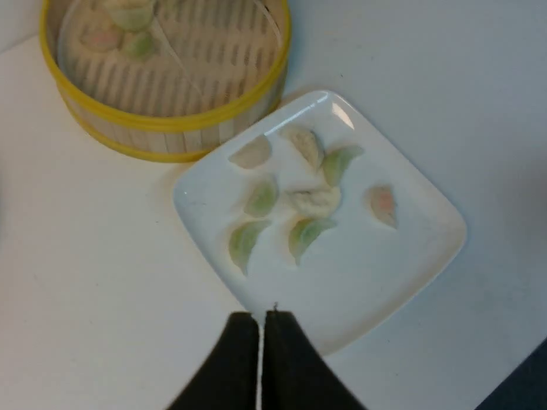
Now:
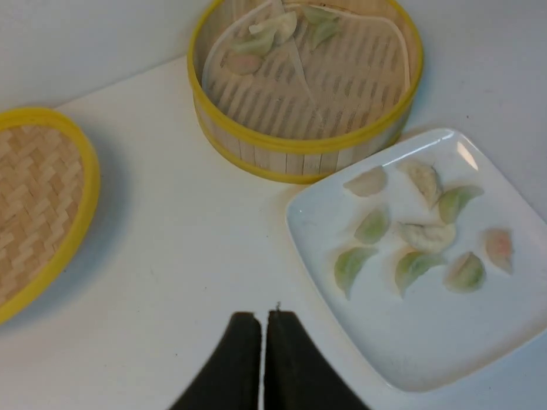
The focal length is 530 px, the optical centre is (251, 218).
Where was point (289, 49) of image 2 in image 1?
[149, 19]
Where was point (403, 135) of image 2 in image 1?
[282, 100]
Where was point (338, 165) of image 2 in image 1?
[220, 138]
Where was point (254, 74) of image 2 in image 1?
[119, 49]
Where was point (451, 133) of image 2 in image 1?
[326, 94]
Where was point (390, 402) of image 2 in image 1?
hidden
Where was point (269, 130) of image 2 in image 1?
[143, 109]
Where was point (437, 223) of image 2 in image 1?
[323, 188]
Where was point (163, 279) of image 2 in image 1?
[48, 283]
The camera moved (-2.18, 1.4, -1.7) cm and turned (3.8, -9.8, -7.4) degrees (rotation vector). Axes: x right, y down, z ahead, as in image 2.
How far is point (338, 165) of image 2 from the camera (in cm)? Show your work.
Match in image 1: (220, 138)
Lens distortion: small
Without the rotation = (220, 138) rotated by (-3.8, 9.8, 7.4) degrees = (319, 176)
Disparity in x = 319 - 338 = -19 px
Pixels from centre = 319 - 251 = 68 px
Depth = (focal length × move right - pixels from centre × move ahead) / disparity = (530 × (-2.18) - 68 × (-1.7)) / (-19) = (-1155.4 - (-115.6)) / (-19) = -1039.8 / (-19) = 54.7 cm
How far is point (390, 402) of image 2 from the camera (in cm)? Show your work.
Match in image 1: hidden, so can't triangulate
Depth ≈ 46.5 cm
